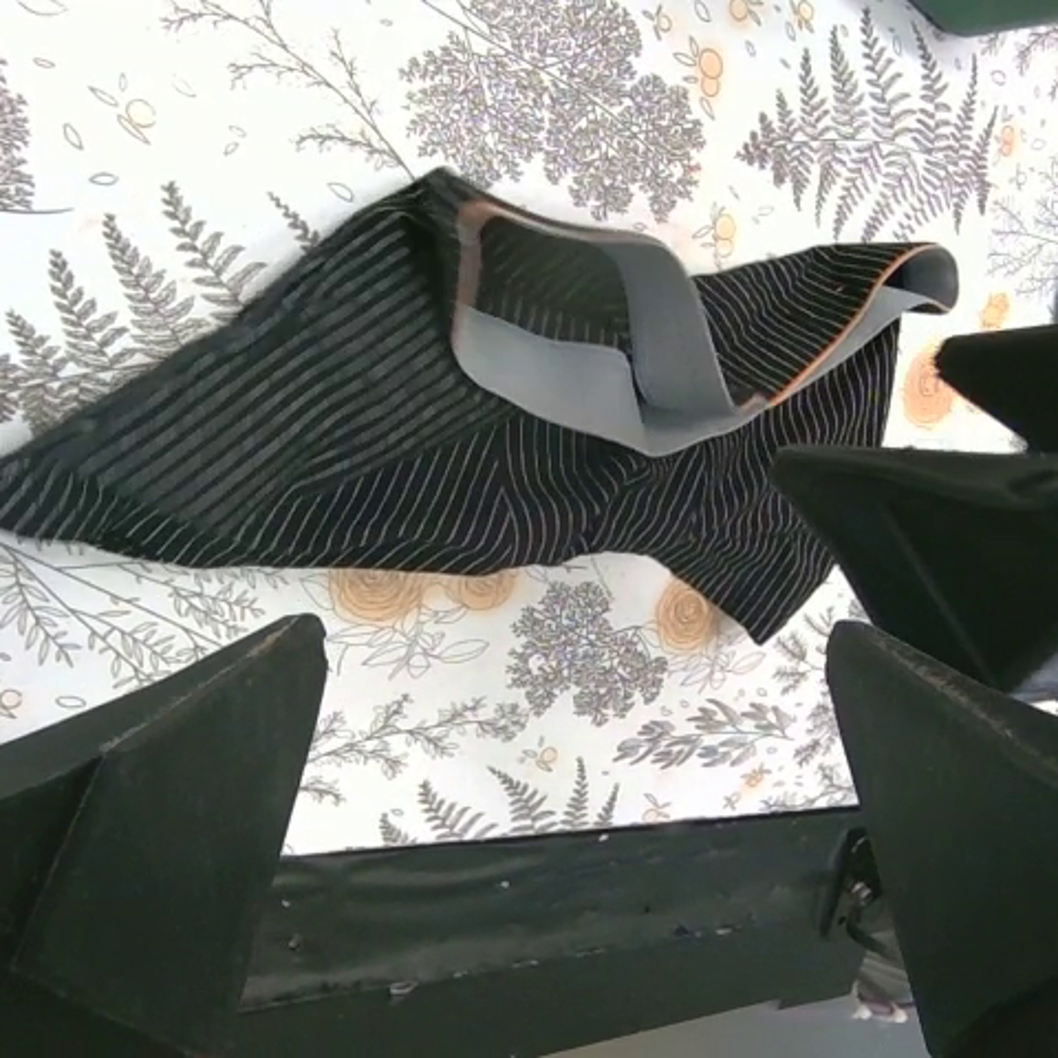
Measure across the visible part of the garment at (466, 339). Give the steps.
Actual size ≈ 11.9 cm
Opposite edges: (437, 570), (485, 196)
Size in the image = √((485 - 437)² + (570 - 196)²) = 377 px
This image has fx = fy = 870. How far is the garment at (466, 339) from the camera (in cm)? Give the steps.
Distance = focal length · actual size / size in the image = 870 · 11.9 / 377 = 27.5 cm
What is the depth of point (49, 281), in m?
0.242
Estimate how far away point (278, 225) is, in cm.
26.8
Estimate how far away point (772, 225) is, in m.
0.360
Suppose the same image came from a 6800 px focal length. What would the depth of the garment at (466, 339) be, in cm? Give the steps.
Distance = focal length · actual size / size in the image = 6800 · 11.9 / 377 = 214.6 cm
